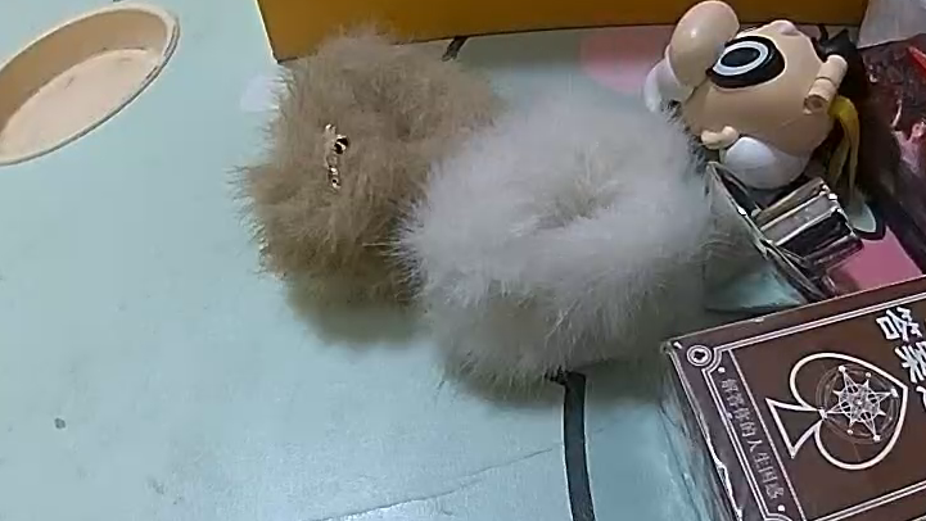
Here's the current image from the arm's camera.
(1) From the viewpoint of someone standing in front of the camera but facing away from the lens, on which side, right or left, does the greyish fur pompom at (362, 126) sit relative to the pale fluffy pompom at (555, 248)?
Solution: left
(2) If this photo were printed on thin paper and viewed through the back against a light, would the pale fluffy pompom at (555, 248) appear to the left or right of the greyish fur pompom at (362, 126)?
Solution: left
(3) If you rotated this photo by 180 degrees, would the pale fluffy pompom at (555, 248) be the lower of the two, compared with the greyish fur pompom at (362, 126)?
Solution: no
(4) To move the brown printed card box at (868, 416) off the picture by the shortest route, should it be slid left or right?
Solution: right
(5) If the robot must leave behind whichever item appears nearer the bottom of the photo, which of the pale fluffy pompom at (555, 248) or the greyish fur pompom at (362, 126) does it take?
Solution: the greyish fur pompom
